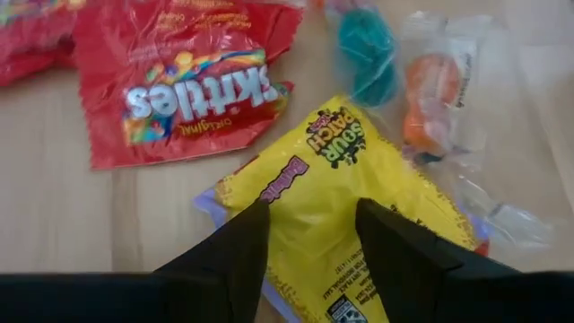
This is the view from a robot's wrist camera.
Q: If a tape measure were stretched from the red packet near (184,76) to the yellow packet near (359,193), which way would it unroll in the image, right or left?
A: right
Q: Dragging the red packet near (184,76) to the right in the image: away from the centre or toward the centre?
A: toward the centre
